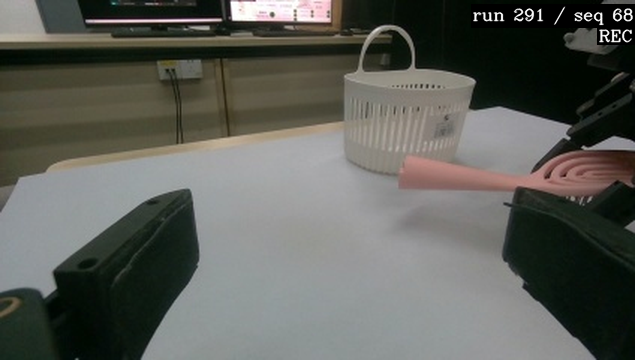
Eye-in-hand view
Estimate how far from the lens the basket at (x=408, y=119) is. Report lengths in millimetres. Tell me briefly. About 341 millimeters.
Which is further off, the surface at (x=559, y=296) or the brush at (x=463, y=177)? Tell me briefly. Probably the brush at (x=463, y=177).
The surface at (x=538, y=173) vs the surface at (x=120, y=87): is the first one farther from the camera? No.
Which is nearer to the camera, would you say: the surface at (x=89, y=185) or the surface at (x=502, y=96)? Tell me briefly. Closer: the surface at (x=89, y=185)
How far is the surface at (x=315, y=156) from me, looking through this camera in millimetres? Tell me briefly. 419 millimeters.
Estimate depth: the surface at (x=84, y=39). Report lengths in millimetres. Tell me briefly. The surface at (x=84, y=39) sits about 1185 millimeters away.
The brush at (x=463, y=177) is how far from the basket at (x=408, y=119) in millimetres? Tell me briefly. Straight line: 106 millimeters.
